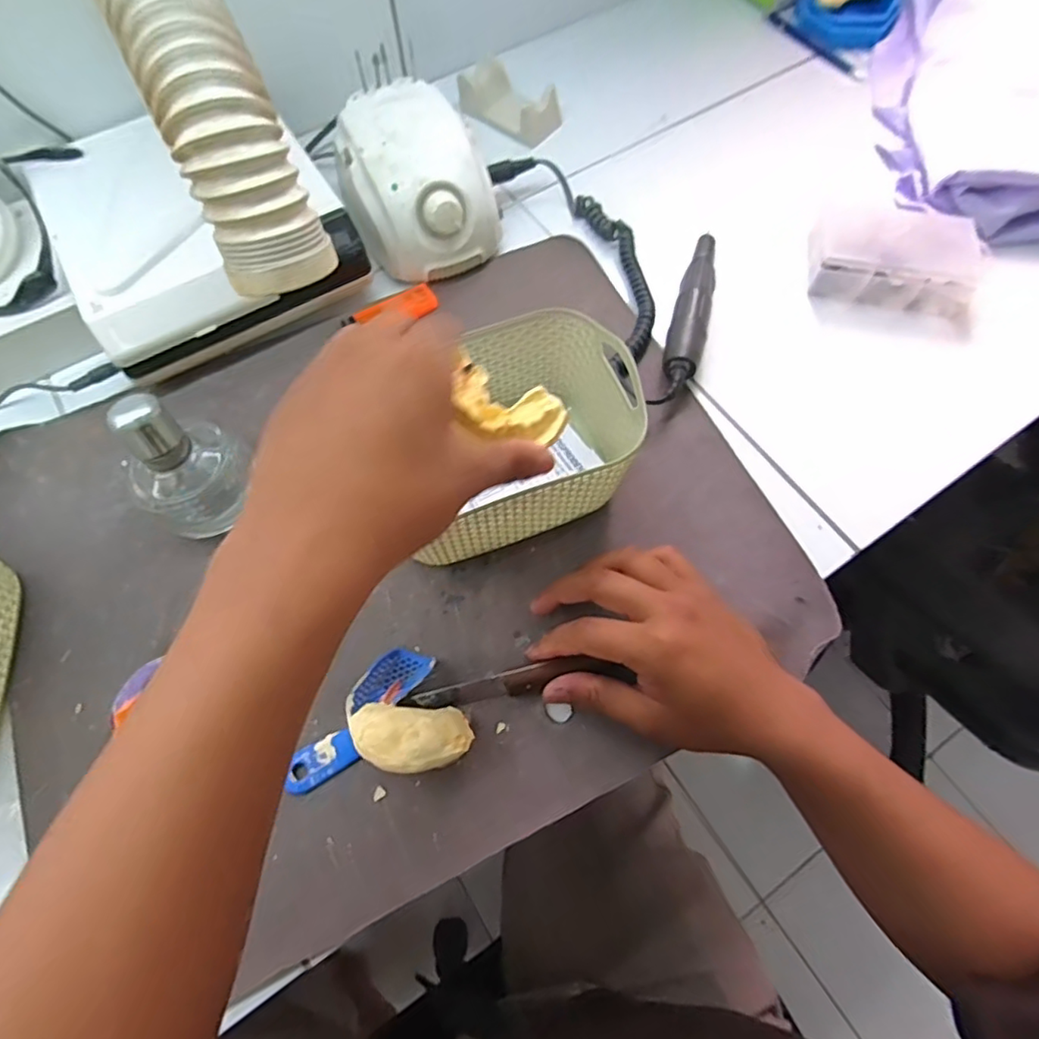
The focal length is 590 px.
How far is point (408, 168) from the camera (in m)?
0.433
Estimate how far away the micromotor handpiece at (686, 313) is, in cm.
45.9
